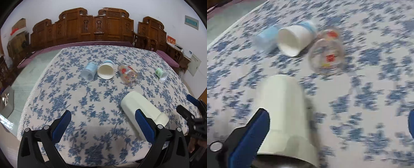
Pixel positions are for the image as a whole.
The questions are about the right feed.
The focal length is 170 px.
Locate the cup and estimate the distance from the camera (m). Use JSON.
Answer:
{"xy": [284, 120], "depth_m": 0.190}

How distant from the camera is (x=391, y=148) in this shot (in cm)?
20.2

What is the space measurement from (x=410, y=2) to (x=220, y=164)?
2.364ft

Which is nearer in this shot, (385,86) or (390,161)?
(390,161)

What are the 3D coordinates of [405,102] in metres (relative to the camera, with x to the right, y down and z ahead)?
(0.151, 0.034, 0.246)

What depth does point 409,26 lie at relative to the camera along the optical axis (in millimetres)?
403

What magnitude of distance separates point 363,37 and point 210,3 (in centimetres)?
190.4

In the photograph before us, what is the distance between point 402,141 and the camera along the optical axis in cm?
20.3

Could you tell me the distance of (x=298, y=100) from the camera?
23.1cm

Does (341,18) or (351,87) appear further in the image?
(341,18)

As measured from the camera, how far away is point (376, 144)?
0.212m

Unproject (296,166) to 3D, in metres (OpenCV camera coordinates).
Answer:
(-0.022, 0.108, 0.208)

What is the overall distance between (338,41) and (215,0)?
1.954 meters

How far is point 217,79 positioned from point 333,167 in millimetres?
342

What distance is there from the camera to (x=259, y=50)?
431mm

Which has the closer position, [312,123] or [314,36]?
[312,123]

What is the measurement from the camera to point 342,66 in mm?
338

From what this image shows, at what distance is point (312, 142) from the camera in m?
0.235
